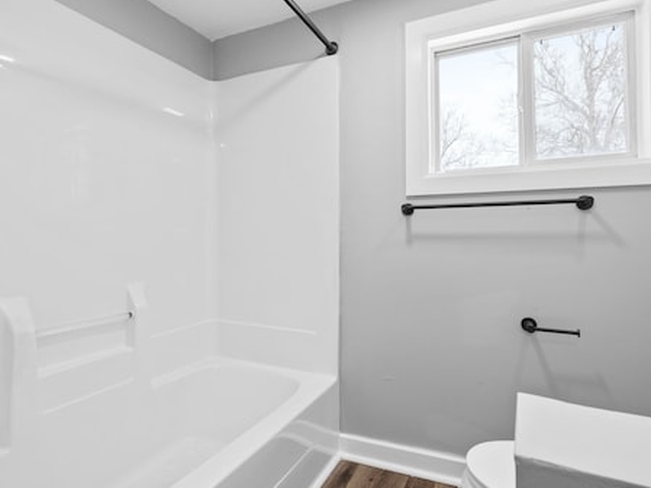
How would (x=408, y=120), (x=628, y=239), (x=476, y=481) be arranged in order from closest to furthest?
(x=476, y=481) < (x=628, y=239) < (x=408, y=120)

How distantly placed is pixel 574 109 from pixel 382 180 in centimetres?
85

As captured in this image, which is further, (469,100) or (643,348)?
(469,100)

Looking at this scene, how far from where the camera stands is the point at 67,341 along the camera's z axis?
1.55 meters

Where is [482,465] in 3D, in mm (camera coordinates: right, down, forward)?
(503, 718, 1362)

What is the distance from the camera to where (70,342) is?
1558mm

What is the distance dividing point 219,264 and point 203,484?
138 cm

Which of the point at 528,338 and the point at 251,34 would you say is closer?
the point at 528,338

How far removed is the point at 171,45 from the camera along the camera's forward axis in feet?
6.85

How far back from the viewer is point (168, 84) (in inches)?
80.6

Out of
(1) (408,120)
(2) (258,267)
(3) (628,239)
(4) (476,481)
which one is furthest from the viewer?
(2) (258,267)

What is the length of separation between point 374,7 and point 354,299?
146cm

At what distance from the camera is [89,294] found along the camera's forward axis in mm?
1645

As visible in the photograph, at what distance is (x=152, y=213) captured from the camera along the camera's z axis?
1.96 m

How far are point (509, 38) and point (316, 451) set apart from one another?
2.05 m

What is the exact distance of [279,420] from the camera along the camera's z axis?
1.57 m

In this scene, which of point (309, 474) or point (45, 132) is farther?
point (309, 474)

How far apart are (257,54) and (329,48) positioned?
486 millimetres

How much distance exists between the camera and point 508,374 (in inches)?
69.6

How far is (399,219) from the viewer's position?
194 centimetres

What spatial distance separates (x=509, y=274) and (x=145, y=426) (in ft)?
5.76

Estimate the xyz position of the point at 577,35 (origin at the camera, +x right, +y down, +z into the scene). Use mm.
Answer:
(1061, -886, 1729)

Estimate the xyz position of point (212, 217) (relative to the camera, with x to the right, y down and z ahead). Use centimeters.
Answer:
(-68, -16, 235)
